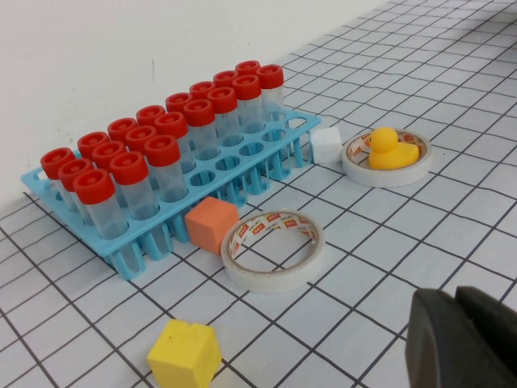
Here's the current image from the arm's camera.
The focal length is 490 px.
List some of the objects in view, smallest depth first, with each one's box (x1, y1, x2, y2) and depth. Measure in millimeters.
yellow cube: [147, 319, 222, 388]; 323 mm
white tape roll: [221, 210, 326, 293]; 397 mm
red capped tube: [145, 135, 187, 202]; 416 mm
orange cube: [185, 197, 239, 255]; 440 mm
red capped tube: [78, 132, 110, 158]; 446 mm
red capped tube: [107, 118, 138, 142]; 452 mm
red capped tube: [184, 99, 221, 160]; 466 mm
red capped tube: [137, 105, 166, 126]; 473 mm
red capped tube: [208, 86, 243, 147]; 480 mm
blue test tube rack: [22, 110, 321, 280]; 481 mm
red capped tube: [166, 92, 194, 113]; 494 mm
red capped tube: [233, 75, 265, 133]; 497 mm
red capped tube: [189, 81, 216, 99]; 500 mm
yellow rubber duck: [368, 127, 418, 170]; 505 mm
red capped tube: [257, 65, 285, 121]; 513 mm
red capped tube: [213, 70, 239, 87]; 518 mm
red capped tube: [235, 61, 261, 75]; 538 mm
white cube: [311, 127, 343, 164]; 541 mm
white tape roll: [342, 130, 432, 188]; 547 mm

